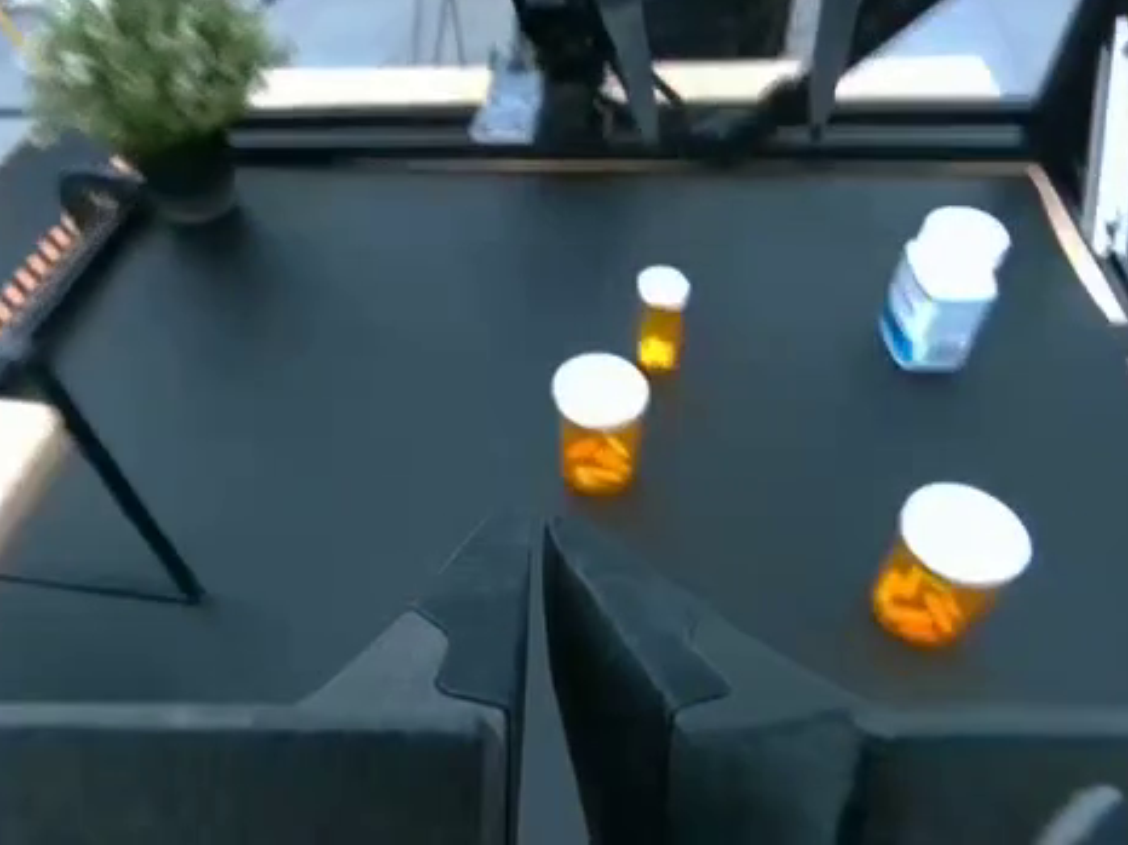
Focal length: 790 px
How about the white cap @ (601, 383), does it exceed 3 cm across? Yes.
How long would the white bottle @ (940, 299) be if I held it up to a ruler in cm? 9.2
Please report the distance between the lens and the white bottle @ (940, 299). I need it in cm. 42.8
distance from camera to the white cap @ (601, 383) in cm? 40.0
